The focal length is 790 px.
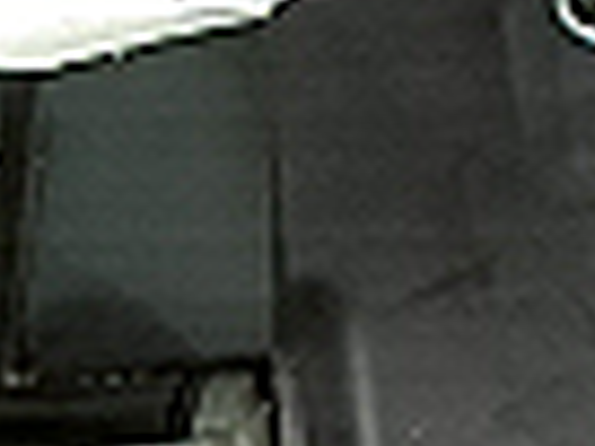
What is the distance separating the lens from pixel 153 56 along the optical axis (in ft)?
1.493

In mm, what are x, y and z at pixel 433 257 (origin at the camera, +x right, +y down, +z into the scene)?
(61, 17, 388)

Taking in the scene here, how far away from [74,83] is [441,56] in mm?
230

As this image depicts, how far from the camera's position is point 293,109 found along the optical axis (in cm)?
41.3

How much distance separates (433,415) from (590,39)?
185 mm

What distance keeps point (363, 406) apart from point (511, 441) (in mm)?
64

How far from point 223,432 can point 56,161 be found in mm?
211

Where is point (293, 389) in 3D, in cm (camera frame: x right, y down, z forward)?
(-0.2, 7.7, 36.7)

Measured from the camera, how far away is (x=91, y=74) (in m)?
0.501

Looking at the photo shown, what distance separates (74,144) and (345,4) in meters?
0.167

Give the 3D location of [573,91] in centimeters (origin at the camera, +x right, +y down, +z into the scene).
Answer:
(12.1, -5.8, 39.9)

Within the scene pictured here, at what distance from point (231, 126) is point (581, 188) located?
16.4 cm

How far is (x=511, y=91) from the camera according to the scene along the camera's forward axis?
402mm

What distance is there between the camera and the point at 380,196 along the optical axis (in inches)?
15.66

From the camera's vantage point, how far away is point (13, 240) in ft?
1.489

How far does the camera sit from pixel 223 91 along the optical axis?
0.422 meters

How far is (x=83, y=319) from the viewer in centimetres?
41.6

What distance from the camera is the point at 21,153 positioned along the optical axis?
19.23 inches
